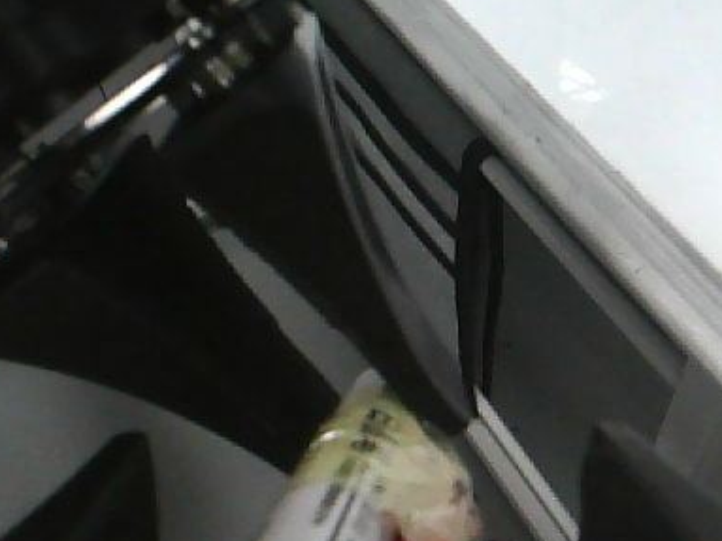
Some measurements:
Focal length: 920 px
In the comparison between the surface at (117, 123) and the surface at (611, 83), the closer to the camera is the surface at (117, 123).
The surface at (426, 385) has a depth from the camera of 148 millimeters.
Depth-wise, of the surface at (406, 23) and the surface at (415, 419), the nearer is the surface at (415, 419).
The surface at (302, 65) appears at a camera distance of 127 millimeters.
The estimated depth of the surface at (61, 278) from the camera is 131 millimeters.
